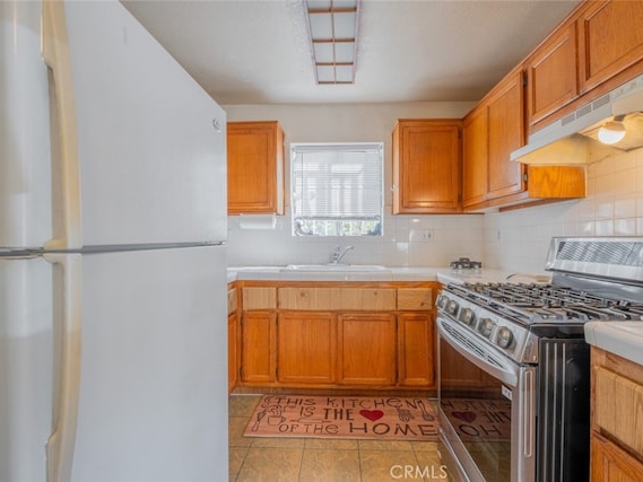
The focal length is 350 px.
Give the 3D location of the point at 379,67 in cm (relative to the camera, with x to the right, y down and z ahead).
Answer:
(41, -122, 243)

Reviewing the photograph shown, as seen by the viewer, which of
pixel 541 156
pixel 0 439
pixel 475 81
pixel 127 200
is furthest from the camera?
pixel 475 81

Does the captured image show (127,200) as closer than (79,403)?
No

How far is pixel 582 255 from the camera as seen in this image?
5.27 ft

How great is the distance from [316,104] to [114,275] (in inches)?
109

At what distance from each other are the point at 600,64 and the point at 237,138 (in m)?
2.29

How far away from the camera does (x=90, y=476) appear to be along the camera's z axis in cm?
61

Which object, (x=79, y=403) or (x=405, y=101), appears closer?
(x=79, y=403)

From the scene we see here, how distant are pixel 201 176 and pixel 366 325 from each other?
175cm

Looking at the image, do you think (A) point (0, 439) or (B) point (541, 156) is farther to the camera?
(B) point (541, 156)

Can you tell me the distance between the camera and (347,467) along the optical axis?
1.76m

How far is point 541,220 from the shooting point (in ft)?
7.29

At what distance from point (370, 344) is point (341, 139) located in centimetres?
177

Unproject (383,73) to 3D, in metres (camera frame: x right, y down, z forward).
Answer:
(0.45, -1.22, 2.53)

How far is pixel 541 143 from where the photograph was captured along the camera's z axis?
1.47 metres

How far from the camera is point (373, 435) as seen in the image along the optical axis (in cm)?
203

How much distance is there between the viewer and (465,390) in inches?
57.5

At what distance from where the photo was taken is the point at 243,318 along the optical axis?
2523mm

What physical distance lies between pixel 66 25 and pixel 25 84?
111mm

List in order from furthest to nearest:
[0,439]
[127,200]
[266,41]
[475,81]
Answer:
[475,81]
[266,41]
[127,200]
[0,439]

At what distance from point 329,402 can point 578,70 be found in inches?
92.8

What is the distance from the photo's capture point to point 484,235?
302cm

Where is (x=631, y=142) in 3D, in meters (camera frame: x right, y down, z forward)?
(1.33, -0.42, 1.46)
